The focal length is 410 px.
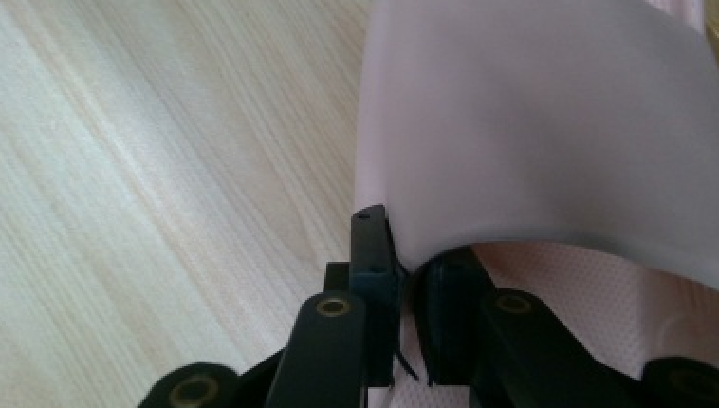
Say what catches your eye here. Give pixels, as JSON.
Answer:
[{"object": "strap", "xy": [549, 124]}]

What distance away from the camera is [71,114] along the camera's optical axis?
0.15 metres

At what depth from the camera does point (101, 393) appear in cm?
14.3

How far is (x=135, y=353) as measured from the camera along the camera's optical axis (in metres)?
0.14

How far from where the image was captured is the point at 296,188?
0.15 metres

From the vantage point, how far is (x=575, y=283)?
12.9cm

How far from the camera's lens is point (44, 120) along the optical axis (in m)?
0.15

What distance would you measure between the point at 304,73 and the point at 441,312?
0.11 m

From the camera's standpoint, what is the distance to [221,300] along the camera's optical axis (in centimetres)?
14.5

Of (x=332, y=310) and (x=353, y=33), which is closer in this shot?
(x=332, y=310)

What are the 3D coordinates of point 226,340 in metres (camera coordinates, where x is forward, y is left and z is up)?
(0.144, 0.046, -0.048)

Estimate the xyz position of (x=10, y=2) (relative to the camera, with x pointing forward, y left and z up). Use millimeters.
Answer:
(154, 129, 75)

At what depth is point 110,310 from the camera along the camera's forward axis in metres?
0.14

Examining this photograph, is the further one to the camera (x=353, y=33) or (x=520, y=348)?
(x=353, y=33)

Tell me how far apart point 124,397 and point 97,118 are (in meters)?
0.10

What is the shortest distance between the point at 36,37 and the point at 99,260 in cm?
8.7
